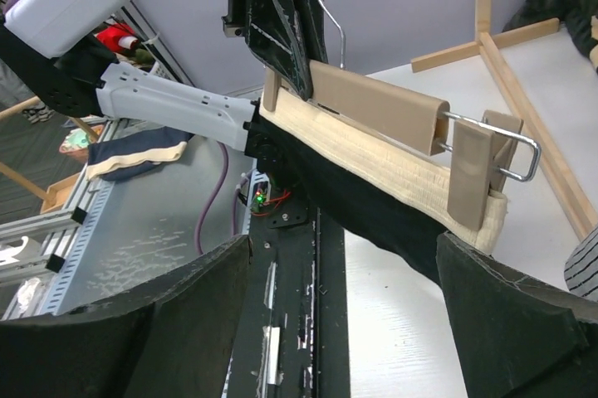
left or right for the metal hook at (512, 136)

Right.

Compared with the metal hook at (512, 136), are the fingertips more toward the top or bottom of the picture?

Bottom.

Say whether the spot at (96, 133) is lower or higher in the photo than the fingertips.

Higher.

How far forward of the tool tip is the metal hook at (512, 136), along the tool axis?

3.5 cm.

